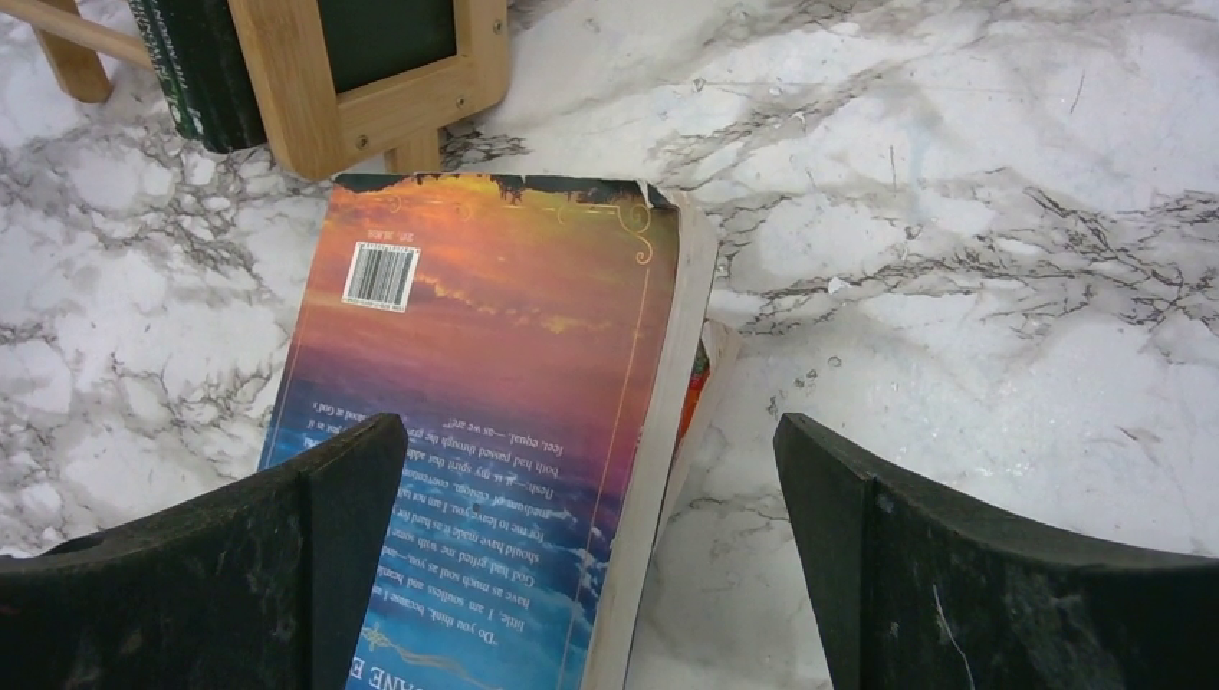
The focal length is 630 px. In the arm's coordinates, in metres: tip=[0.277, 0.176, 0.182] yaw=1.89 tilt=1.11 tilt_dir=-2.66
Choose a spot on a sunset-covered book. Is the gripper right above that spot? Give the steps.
Sunset-covered book: at (500, 322)
Spot straight below the gripper: (621, 433)
Gap right in the picture ≈ -0.040 m
Gap up in the picture ≈ 0.036 m
Picture right, in the arm's axes = (cos(yaw), sin(yaw)) = (cos(1.89), sin(1.89)) = (-0.314, 0.949)
Picture up, in the arm's axes = (-sin(yaw), cos(yaw)) = (-0.949, -0.314)
Move = gap right × picture right + gap up × picture up = -0.040 × (-0.314, 0.949) + 0.036 × (-0.949, -0.314) = (-0.022, -0.049) m
New position = tip + move = (0.277, 0.176) + (-0.022, -0.049) = (0.255, 0.127) m
Length of the move = √((-0.022)² + (-0.049)²) = 0.054 m
Lined up (within 0.02 m)? 0.054 ≥ 0.02, so no
